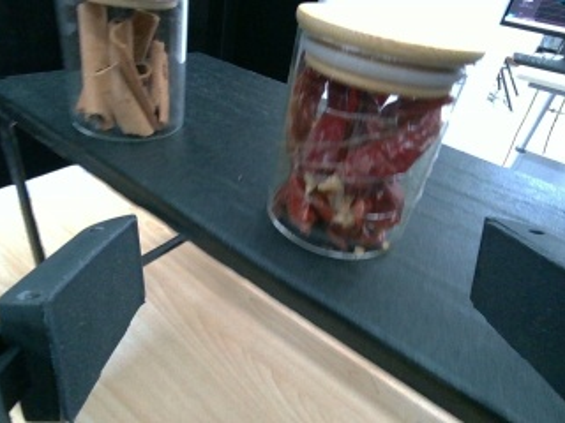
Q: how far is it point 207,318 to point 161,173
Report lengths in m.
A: The distance is about 0.232 meters.
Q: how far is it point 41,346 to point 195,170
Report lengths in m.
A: The distance is about 0.144 meters.
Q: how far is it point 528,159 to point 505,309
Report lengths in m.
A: The distance is about 1.820 meters.
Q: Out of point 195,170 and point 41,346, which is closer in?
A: Point 41,346 sits closer.
